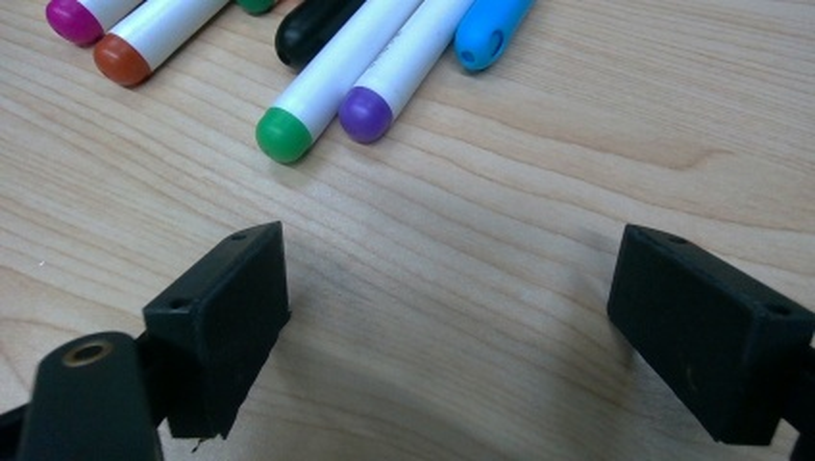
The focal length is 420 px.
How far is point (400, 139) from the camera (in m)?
0.128
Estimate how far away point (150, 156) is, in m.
0.126
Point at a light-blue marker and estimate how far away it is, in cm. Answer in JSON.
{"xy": [496, 22], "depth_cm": 13.0}
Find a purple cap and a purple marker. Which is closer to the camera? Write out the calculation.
Purple cap: at (366, 116), depth ≈ 11.7 cm
Purple marker: at (85, 25), depth ≈ 14.0 cm
Compare the depths: 11.7 < 14.0
Closer: purple cap
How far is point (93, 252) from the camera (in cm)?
11.1
